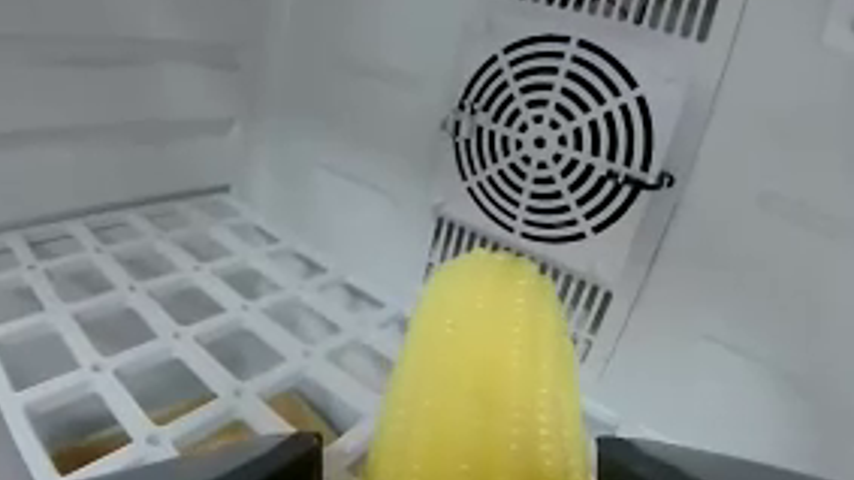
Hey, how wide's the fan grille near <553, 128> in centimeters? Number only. 8.0
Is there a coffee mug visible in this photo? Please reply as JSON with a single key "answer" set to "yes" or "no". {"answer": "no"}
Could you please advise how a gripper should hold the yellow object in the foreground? Gently, by its two sides
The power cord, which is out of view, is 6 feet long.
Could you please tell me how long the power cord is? 6 feet
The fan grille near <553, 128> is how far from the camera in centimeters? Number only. 16.8
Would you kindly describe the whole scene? The photo shows a white interior that looks like the inside of a refrigerator or freezer, with a round vent and slotted openings on one wall. A white grid-like rack is on the left. In the foreground is a yellow, rounded object with rows of small bumps, resembling an ear of corn, with dark gripper fingers on either side of it.
